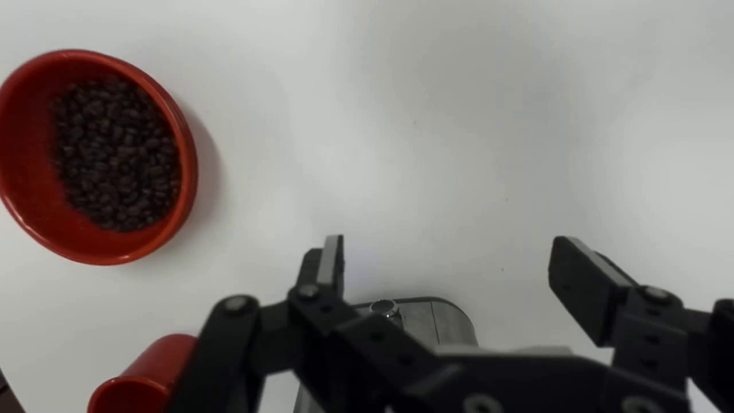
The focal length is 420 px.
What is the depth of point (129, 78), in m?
0.34
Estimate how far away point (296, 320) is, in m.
0.11
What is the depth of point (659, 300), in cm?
11.6
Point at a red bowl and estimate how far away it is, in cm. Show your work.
Position in the image: (29, 172)
Edge pixels: (99, 53), (99, 265)
Size in pixels = 265 - 53 = 212 px
Real size ≈ 16.7 cm
Distance from the camera = focal length * real size / size in pixels = 420 * 16.7 / 212 = 33.1 cm
